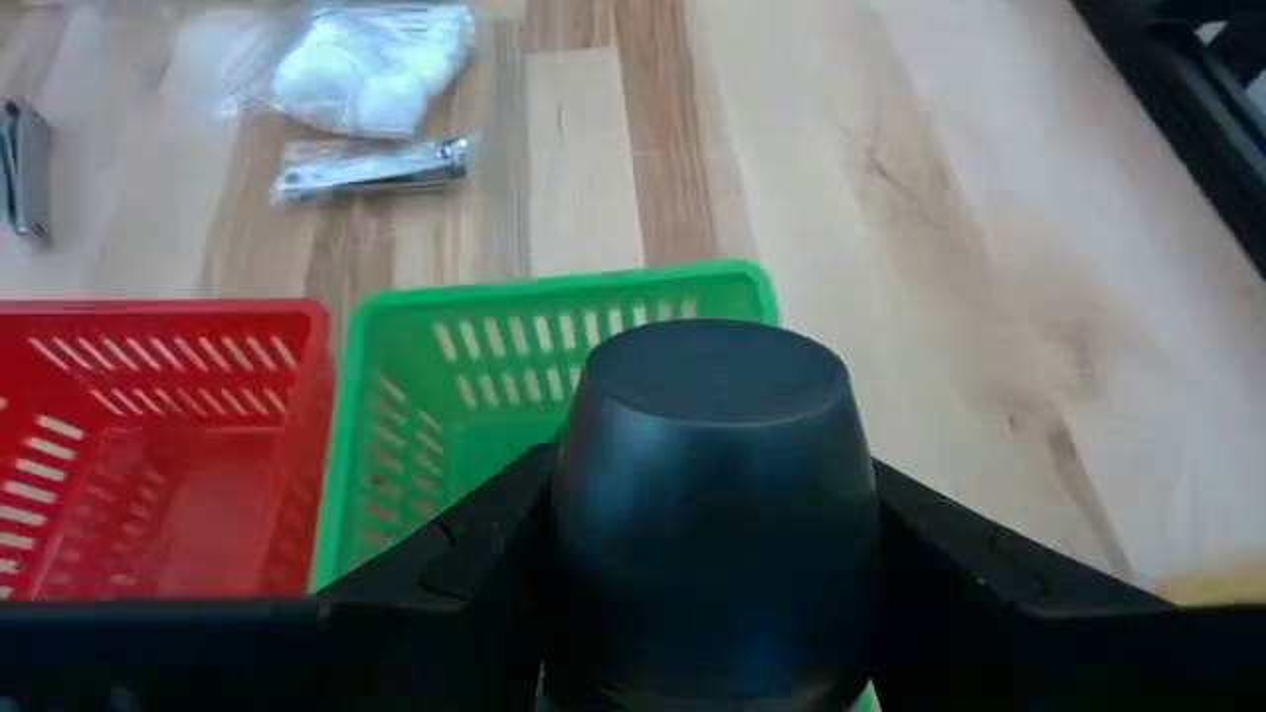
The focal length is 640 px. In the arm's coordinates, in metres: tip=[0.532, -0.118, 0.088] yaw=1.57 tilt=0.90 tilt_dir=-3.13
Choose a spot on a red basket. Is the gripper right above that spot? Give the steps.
Red basket: pixel (161, 436)
Spot straight below the gripper: (695, 466)
Error right in the image ≈ -0.173 m
Error up in the image ≈ 0.048 m
Image right, in the arm's axes = (cos(yaw), sin(yaw)) = (cos(1.57), sin(1.57)) = (0.001, 1.000)
Image up, in the arm's axes = (-sin(yaw), cos(yaw)) = (-1.000, 0.001)
Move = error right * image right + error up * image up = -0.173 * (0.001, 1.000) + 0.048 * (-1.000, 0.001) = (-0.048, -0.173) m
Goal = tip + move = (0.532, -0.118) + (-0.048, -0.173) = (0.484, -0.291) m
Length of the move = sqrt((-0.048)^2 + (-0.173)^2) = 0.180 m
Lined up (within 0.02 m)? 0.180 >= 0.02, so no
